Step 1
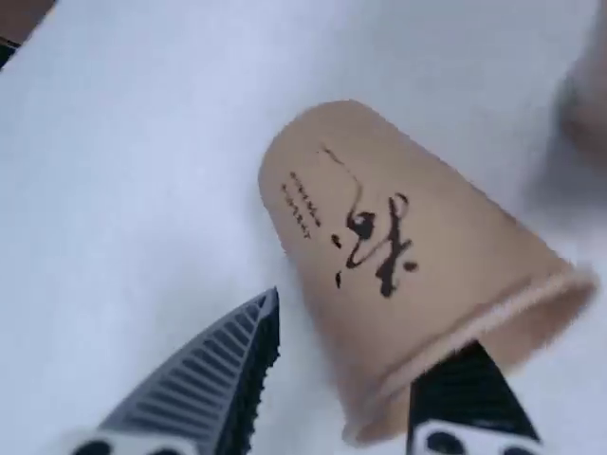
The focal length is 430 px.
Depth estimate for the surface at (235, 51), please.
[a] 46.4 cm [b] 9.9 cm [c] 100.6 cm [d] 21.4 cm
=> [d]
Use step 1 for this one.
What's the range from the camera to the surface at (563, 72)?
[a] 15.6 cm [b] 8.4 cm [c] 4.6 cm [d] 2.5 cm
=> [a]
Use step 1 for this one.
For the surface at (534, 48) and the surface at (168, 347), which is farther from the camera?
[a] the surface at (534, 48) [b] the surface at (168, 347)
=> [b]
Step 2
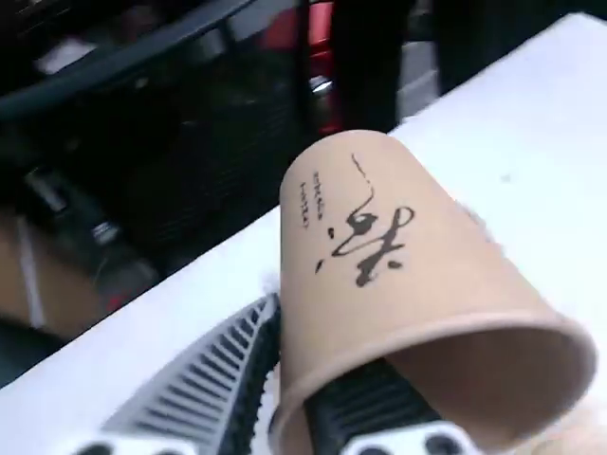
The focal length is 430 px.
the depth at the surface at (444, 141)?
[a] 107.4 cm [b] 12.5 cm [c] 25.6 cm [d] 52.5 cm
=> [d]
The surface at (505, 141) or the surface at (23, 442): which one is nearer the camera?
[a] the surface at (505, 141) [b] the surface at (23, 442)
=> [b]
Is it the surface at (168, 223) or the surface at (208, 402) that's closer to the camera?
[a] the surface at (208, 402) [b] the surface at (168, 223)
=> [a]
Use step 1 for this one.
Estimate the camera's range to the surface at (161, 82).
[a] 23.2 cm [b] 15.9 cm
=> [a]
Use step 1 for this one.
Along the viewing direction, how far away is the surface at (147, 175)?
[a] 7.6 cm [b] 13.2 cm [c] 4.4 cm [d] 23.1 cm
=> [d]
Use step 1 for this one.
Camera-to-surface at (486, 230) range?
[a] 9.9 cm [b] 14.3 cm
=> [a]
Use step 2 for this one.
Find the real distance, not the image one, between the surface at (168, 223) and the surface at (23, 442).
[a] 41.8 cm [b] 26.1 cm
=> [a]
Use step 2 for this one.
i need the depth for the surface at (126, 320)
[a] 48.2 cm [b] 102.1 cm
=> [a]
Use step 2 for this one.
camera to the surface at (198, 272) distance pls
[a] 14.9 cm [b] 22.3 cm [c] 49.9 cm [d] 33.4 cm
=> [c]
